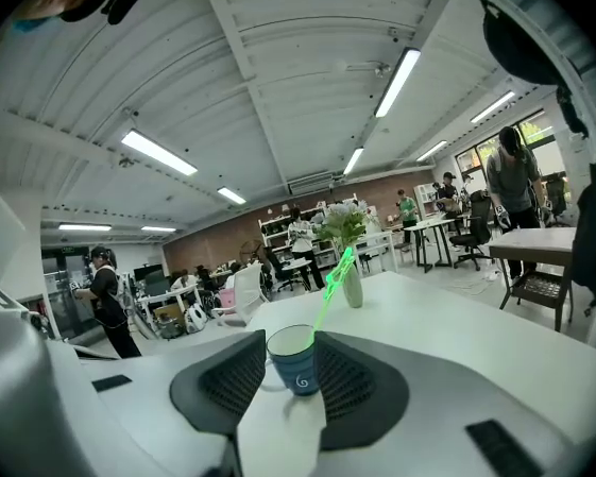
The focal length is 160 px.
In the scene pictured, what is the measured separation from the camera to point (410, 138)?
3.816 m

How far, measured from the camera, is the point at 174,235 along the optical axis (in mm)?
4923

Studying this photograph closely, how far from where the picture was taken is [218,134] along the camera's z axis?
228.9cm

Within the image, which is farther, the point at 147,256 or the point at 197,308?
the point at 147,256

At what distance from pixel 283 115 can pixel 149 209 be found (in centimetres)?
421.8

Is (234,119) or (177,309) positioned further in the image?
(177,309)

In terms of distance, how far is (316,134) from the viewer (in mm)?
3173

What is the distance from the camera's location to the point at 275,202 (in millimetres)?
5159

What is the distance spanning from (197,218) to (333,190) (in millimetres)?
4667

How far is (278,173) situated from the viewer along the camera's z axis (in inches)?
177.99

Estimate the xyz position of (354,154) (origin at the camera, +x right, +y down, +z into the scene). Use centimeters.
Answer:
(136.6, -203.0, 359.1)

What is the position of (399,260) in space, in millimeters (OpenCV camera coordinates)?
(2515, 512, 3588)

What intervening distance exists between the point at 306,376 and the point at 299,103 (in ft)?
10.270

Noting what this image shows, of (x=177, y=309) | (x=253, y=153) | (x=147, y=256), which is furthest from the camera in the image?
(x=147, y=256)

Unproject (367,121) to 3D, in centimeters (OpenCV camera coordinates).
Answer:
(152.4, -255.8, 299.6)

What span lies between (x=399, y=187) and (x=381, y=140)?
6.198 feet

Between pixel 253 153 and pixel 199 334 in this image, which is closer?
pixel 199 334

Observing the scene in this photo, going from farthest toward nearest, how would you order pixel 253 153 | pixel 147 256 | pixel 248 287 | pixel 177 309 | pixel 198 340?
pixel 147 256, pixel 253 153, pixel 177 309, pixel 198 340, pixel 248 287

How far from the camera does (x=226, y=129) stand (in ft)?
7.402

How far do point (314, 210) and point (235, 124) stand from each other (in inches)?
135.40

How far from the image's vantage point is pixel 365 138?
11.166 ft

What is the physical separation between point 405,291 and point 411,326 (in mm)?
209

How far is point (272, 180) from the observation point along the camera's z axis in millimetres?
4817
